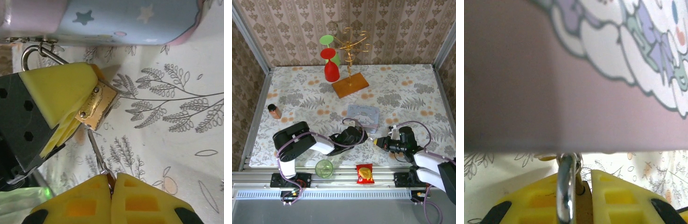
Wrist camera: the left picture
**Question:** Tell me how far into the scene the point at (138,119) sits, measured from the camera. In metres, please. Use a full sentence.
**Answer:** The z-distance from the camera to the point at (138,119) is 0.126 metres.

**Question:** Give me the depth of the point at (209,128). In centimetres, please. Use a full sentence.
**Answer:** The point at (209,128) appears at a camera distance of 8.7 centimetres.

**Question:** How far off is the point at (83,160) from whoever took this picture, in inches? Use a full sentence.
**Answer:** In camera coordinates, the point at (83,160) has a depth of 8.0 inches.

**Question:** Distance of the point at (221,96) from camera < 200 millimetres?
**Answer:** yes

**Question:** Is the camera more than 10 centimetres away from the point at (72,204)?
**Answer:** no

